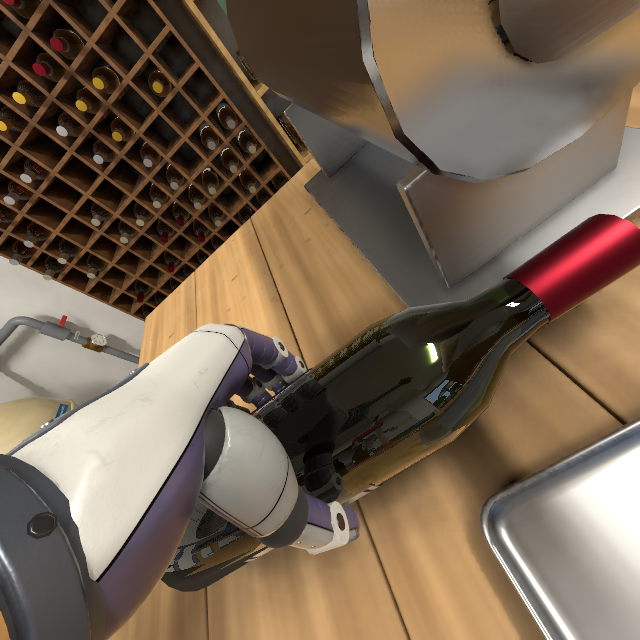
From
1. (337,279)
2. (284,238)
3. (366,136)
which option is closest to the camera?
(366,136)

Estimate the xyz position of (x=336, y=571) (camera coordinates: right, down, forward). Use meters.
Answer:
(0.010, 0.148, 0.167)

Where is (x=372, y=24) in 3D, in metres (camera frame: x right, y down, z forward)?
(0.013, -0.073, 0.071)

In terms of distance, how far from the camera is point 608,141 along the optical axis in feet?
0.520

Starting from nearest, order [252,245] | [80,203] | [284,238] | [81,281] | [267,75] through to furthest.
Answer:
[267,75]
[284,238]
[252,245]
[80,203]
[81,281]

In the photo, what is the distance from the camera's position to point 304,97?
160 millimetres

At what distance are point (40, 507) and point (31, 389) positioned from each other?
2863 millimetres

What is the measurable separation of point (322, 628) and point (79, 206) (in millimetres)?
1596

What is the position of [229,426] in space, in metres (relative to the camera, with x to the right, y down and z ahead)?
(-0.029, 0.034, 0.091)

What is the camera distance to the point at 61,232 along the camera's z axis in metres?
1.250

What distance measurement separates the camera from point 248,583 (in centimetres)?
19.4

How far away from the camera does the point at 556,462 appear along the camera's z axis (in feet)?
0.411

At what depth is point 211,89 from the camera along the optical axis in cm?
129.5

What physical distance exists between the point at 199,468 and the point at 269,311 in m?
0.254

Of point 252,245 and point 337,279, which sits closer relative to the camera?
point 337,279

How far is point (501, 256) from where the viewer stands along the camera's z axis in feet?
0.627

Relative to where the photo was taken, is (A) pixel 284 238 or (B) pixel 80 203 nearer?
(A) pixel 284 238

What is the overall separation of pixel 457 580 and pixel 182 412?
155 millimetres

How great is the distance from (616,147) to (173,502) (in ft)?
0.877

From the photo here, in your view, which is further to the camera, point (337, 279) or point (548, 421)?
point (337, 279)

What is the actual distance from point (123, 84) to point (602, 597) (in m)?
1.535

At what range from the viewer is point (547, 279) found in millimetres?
129

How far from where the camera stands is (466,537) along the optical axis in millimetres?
142
